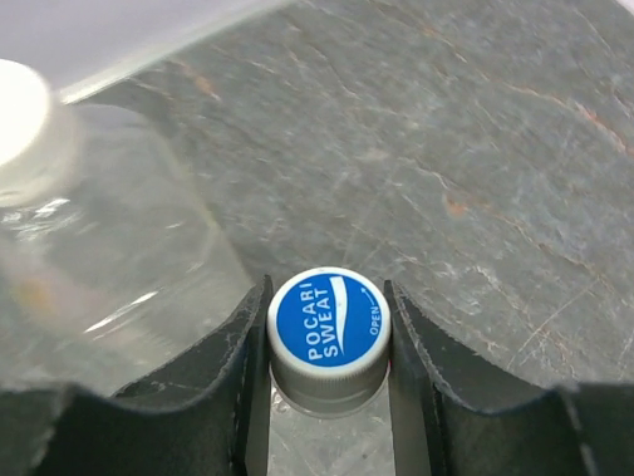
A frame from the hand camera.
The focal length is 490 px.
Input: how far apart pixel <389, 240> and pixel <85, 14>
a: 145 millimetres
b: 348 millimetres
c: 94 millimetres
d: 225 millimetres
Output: b
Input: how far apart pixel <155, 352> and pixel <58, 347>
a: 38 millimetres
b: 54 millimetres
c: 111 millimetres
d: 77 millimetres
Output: c
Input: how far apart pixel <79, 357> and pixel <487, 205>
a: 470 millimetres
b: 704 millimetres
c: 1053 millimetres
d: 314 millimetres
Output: d
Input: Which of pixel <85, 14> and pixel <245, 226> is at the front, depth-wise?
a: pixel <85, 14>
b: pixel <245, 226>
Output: b
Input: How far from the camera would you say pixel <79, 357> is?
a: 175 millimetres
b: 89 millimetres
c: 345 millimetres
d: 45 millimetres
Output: c
